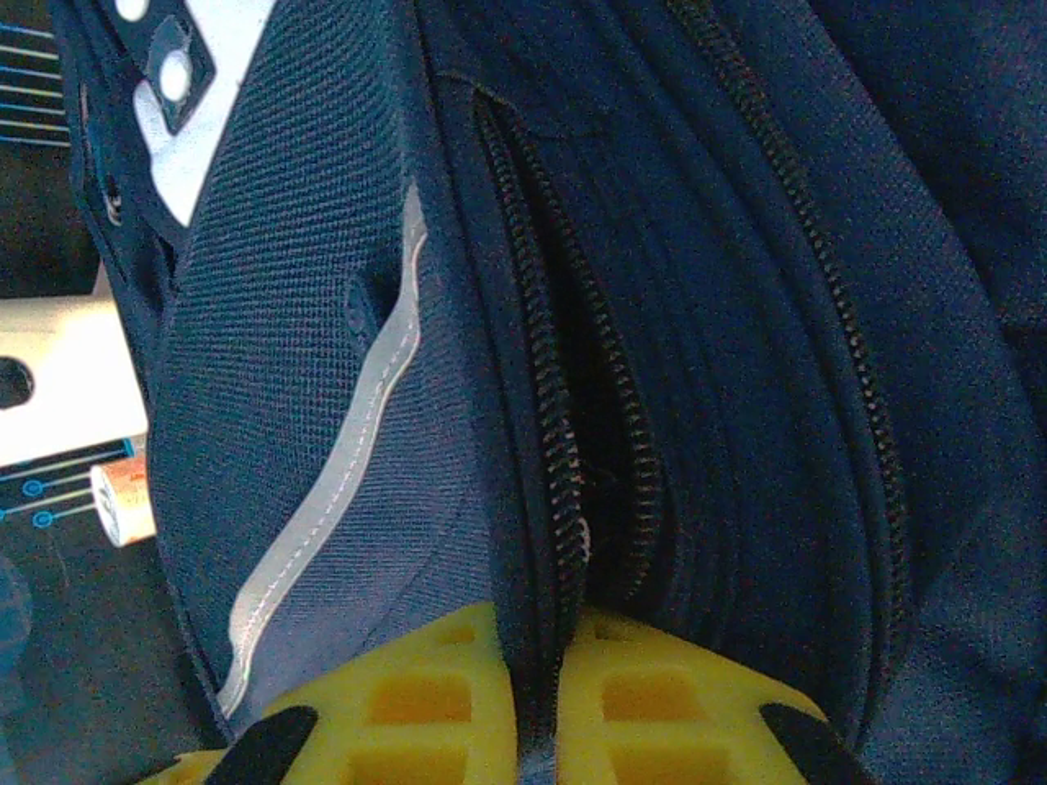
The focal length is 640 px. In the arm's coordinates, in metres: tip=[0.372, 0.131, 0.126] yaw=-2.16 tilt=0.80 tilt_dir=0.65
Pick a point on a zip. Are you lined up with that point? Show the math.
Zip: pixel (758, 107)
Where the gripper would land if lowered vertically: (578, 610)
Error right in the picture ≈ 0.009 m
Error up in the picture ≈ 0.077 m
Picture right, in the arm's axes = (cos(yaw), sin(yaw)) = (cos(-2.16), sin(-2.16)) = (-0.556, -0.831)
Picture up, in the arm's axes = (-sin(yaw), cos(yaw)) = (0.831, -0.556)
Move = error right * picture right + error up * picture up = 0.009 * (-0.556, -0.831) + 0.077 * (0.831, -0.556) = (0.059, -0.050) m
New position = tip + move = (0.372, 0.131) + (0.059, -0.050) = (0.431, 0.081) m
Distance to move = sqrt(0.059^2 + (-0.050)^2) = 0.077 m
Lined up (within 0.02 m)? 0.077 >= 0.02, so no
